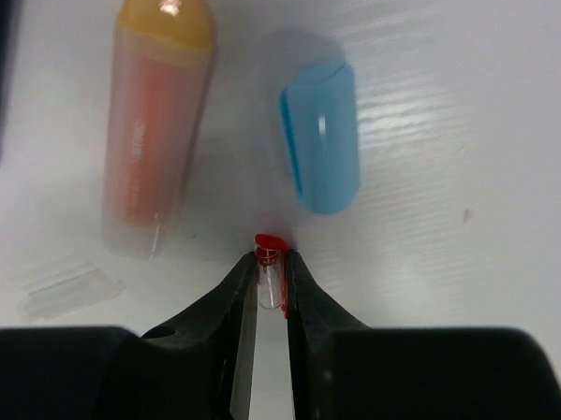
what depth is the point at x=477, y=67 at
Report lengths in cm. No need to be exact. 10
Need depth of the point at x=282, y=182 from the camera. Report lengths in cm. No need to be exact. 13
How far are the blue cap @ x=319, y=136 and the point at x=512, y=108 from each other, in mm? 63
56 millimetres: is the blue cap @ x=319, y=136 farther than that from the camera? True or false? true
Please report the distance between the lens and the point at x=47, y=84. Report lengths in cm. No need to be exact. 11
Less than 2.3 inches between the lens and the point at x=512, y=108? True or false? false
